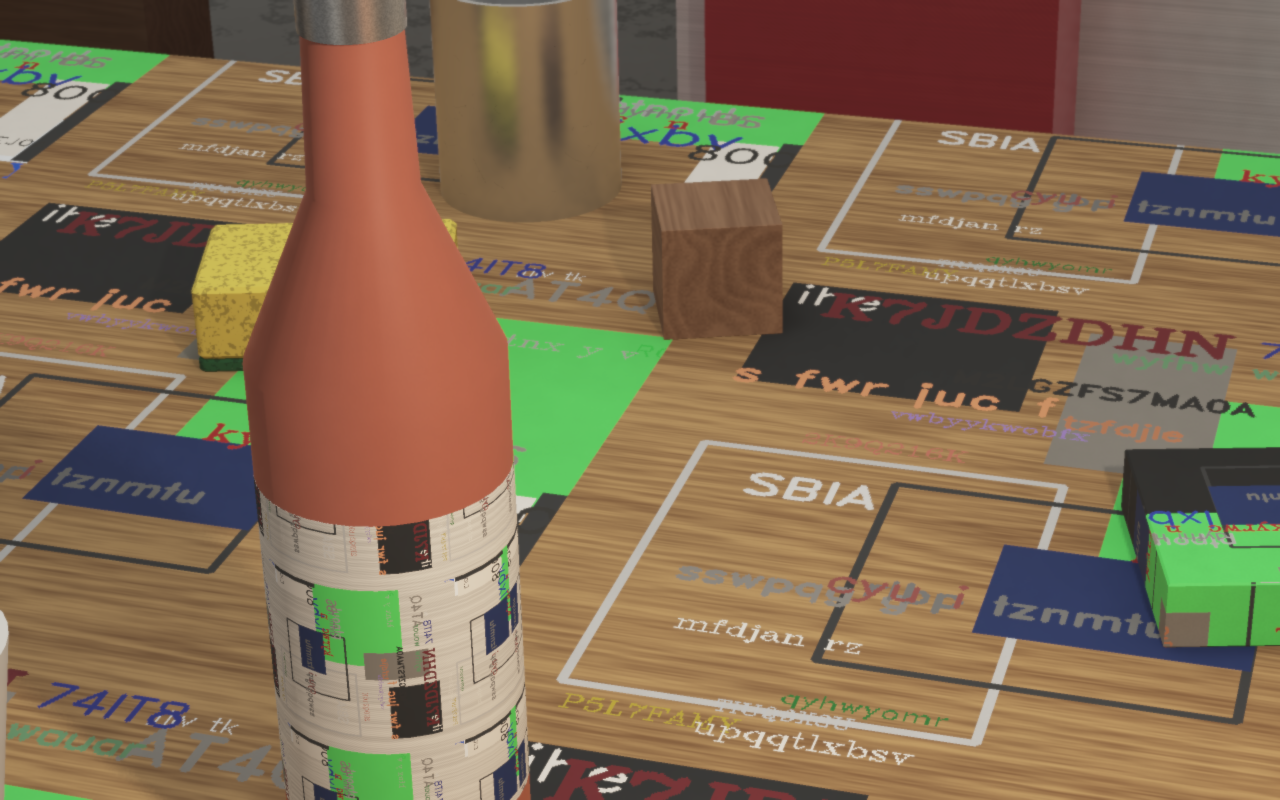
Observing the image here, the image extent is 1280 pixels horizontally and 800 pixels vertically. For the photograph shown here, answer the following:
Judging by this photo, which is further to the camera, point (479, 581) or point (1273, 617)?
point (1273, 617)

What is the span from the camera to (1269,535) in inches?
38.65

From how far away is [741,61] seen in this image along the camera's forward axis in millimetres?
2390

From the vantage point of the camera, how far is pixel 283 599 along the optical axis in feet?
2.561

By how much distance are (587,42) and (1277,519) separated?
1.481 ft

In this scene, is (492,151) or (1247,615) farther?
(492,151)

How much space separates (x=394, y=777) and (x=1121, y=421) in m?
0.439

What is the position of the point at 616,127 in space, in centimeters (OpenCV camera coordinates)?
(-1.2, -13.5, 133.4)

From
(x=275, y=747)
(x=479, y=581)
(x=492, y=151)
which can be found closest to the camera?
(x=479, y=581)

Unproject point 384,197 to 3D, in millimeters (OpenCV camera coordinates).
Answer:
(-70, -55, 734)

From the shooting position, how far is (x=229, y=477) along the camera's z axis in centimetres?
109.5

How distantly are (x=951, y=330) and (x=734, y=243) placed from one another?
10.7 cm

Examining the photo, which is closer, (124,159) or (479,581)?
(479,581)

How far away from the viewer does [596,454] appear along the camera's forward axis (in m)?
1.105

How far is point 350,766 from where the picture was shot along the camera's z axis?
79.3 centimetres

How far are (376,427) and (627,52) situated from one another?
2653 mm

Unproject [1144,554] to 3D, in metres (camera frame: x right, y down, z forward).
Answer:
(0.188, 0.058, 1.002)

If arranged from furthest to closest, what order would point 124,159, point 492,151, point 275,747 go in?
point 124,159 → point 492,151 → point 275,747

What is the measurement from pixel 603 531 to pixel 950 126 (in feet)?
1.500

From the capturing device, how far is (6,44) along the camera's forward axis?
1570mm

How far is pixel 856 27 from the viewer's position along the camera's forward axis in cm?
234.4

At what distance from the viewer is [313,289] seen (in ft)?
2.424

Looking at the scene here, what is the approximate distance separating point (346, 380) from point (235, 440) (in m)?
0.397
